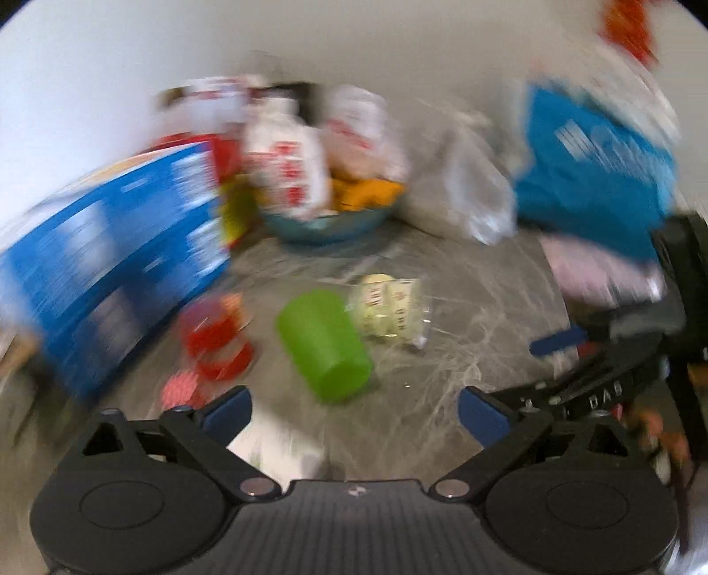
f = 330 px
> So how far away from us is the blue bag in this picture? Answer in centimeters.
That's 43.3 centimeters.
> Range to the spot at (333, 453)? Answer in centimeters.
Somewhere near 26.1 centimeters.
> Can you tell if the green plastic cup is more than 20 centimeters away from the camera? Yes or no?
yes
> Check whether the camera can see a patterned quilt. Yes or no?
no
